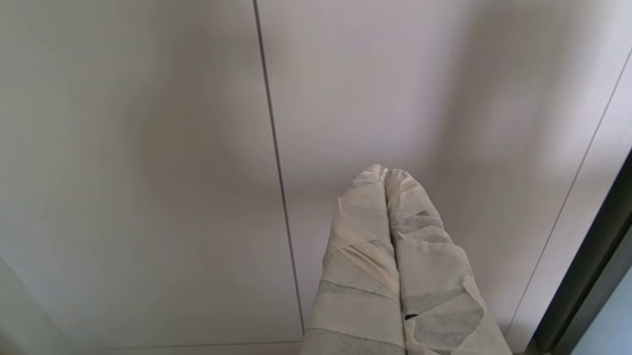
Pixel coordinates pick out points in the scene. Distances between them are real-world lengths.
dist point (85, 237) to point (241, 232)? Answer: About 242 millimetres
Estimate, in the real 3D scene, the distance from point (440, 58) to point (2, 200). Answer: About 640 millimetres
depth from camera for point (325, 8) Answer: About 536 millimetres
